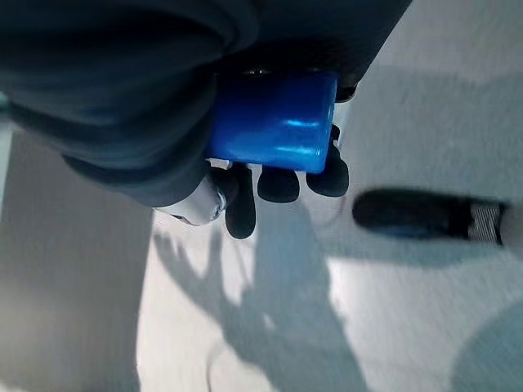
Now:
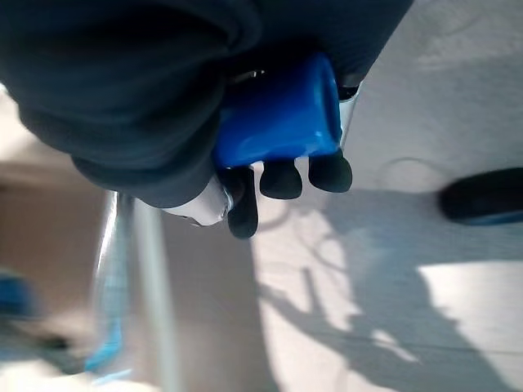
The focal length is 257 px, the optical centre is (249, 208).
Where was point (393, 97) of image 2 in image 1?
hidden
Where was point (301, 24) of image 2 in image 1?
on the gripper
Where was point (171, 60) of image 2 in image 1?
on the gripper
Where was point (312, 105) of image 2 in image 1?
moved
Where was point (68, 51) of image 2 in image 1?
on the gripper
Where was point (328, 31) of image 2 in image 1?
on the gripper
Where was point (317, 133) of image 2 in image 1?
moved
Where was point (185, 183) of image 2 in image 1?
on the gripper
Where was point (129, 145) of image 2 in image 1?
on the gripper
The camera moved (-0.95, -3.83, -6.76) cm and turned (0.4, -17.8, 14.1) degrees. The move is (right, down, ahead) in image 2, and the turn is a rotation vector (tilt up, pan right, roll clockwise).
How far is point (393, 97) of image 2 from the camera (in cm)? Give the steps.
Match in image 1: hidden, so can't triangulate
Depth ≈ 38.5 cm
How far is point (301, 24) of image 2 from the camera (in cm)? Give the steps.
Match in image 1: it moves with the camera, so can't triangulate
Depth ≈ 7.3 cm
